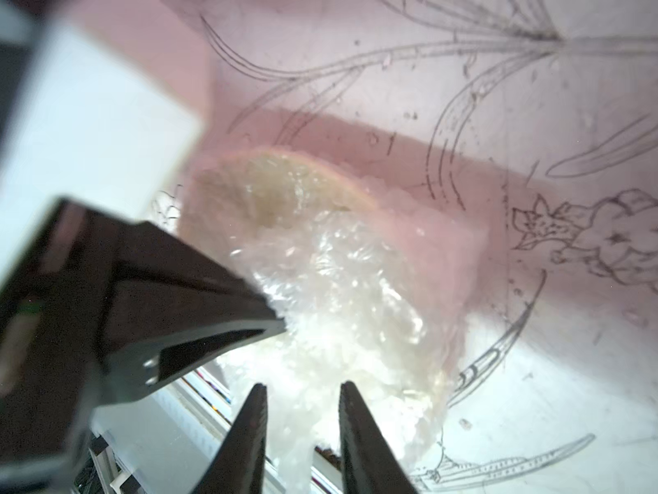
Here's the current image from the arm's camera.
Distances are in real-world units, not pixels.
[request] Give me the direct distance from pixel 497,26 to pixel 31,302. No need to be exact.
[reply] 148 millimeters
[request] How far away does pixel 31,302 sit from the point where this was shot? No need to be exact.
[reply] 68 millimeters
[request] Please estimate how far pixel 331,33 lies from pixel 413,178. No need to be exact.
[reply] 57 millimeters
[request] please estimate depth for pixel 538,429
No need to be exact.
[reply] 120 millimeters
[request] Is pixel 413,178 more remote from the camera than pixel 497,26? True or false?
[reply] true
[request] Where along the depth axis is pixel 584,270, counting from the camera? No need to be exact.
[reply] 94 millimeters
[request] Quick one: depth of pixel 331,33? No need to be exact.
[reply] 100 millimeters
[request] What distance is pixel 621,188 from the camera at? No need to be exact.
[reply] 84 millimeters
